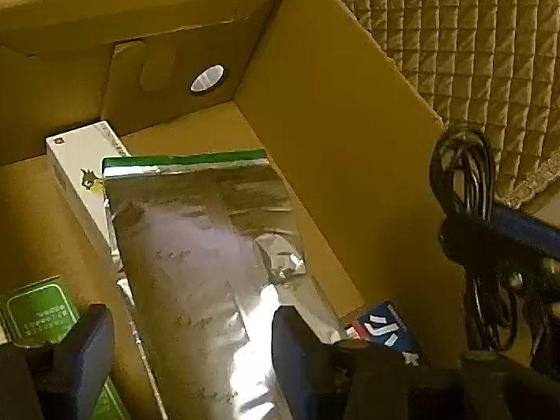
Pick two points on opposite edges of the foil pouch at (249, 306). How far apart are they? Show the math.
Real span ≈ 7.6 cm
Opposite edges: (140, 346), (316, 283)
Span in pixels = √((316 − 140)² + (346 − 283)²) = 187 px
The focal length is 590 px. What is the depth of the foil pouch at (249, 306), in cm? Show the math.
Depth = focal length × real span ÷ span in pixels = 590 × 7.6 ÷ 187 = 24.0 cm
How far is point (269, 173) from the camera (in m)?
0.28
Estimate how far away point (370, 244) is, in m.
0.34
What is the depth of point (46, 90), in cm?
30.1
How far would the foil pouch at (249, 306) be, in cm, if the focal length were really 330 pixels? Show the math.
Depth = focal length × real span ÷ span in pixels = 330 × 7.6 ÷ 187 = 13.4 cm
